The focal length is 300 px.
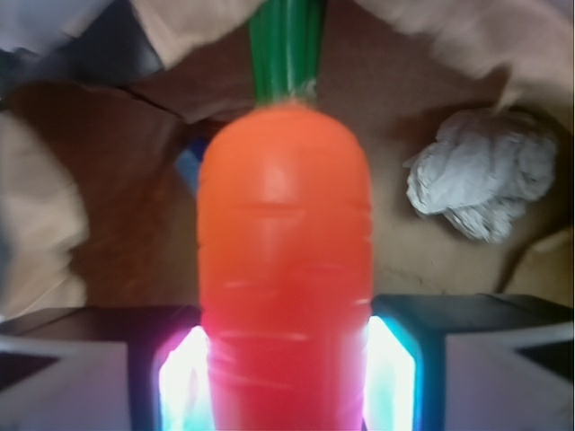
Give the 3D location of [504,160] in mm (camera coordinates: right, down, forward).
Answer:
(99, -26, 121)

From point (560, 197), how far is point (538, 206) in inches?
0.50

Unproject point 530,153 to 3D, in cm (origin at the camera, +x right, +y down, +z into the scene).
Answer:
(11.1, -2.9, 11.8)

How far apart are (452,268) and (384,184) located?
6.1 cm

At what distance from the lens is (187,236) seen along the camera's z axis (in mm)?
186

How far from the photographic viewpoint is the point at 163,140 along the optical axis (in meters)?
0.17

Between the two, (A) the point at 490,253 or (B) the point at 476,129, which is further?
(A) the point at 490,253

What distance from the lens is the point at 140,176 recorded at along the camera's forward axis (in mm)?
171

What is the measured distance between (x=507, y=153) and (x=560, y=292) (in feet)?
0.31

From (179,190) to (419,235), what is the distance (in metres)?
0.14

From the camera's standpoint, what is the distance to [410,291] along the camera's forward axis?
16.8cm

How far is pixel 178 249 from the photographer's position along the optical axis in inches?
7.37

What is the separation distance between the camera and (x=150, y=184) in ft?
0.58

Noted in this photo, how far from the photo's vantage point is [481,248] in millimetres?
159

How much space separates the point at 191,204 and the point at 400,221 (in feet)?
0.41

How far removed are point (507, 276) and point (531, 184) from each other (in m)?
0.06

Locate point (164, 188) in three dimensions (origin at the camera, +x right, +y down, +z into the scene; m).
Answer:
(-0.067, -0.020, 0.182)

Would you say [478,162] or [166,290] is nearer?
[478,162]

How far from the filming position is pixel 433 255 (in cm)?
16.6

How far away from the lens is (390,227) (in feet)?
0.56

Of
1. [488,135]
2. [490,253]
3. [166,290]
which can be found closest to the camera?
[488,135]

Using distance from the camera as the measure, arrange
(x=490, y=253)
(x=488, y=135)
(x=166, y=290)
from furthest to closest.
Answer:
(x=166, y=290) → (x=490, y=253) → (x=488, y=135)
